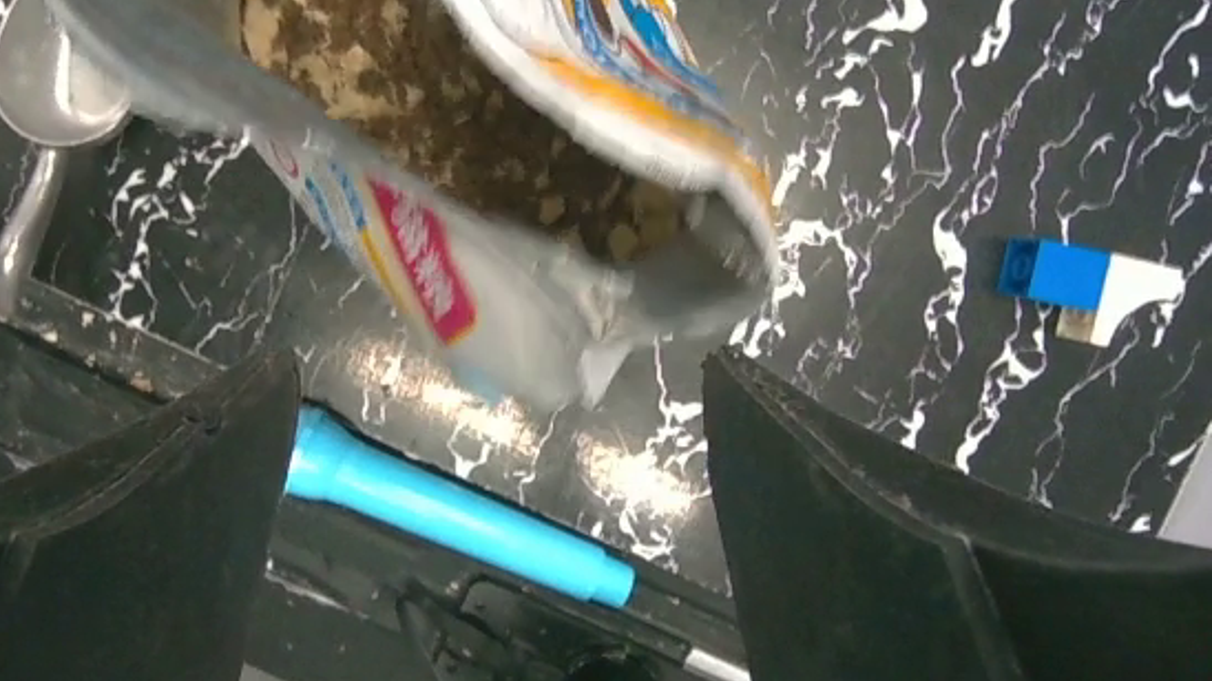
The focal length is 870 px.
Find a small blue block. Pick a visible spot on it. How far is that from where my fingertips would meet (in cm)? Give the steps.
Where the fingertips would meet: pixel (496, 367), depth ≈ 14.9 cm
Small blue block: pixel (1042, 270), depth ≈ 45.6 cm
Ahead = object depth - fingertip depth = 45.6 - 14.9 = 30.7 cm
Right of the fingertips ≈ 28.6 cm
Down from the fingertips ≈ -1.0 cm
Straight-line distance = √(ahead² + right² + down²) = √(30.7² + 28.6² + (-1.0)²) = 42.0 cm
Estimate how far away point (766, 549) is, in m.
0.112
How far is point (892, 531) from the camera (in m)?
0.076
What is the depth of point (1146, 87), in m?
0.482
